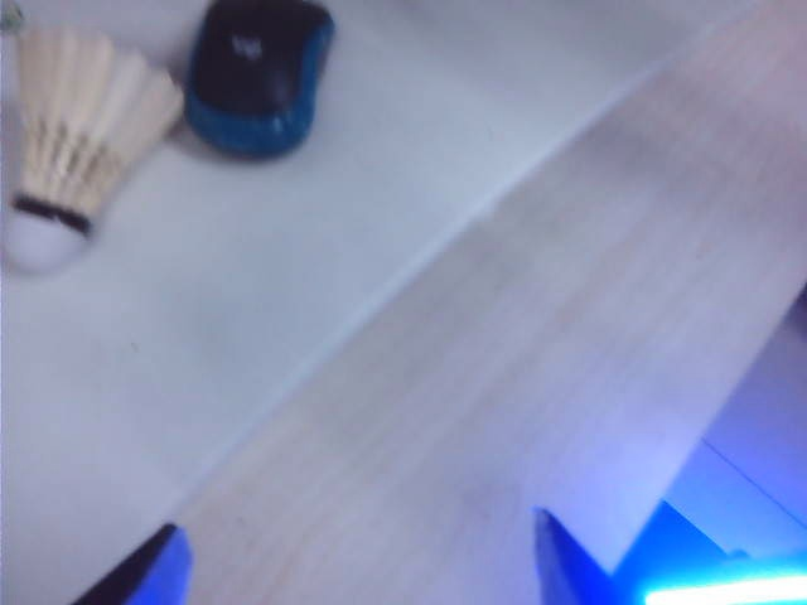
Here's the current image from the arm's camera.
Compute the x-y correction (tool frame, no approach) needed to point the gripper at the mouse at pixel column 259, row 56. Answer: Left 2.2 inches, up 2.1 inches.
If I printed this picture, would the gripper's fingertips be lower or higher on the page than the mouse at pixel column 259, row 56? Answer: Lower.
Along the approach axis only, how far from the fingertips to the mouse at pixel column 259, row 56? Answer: 7.4 inches.
